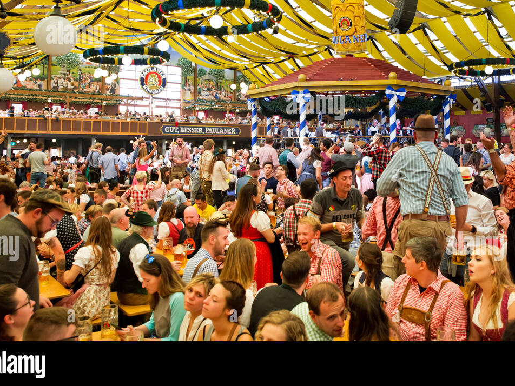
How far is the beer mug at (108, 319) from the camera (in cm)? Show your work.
Opposite edges: (109, 304), (109, 339)
Actual size ≈ 17.0 cm
Size in pixels = 339 - 304 = 35 px
Focal length ≈ 460 px
Distance from the camera = focal length × actual size / size in pixels = 460 × 17.0 / 35 = 223.4 cm
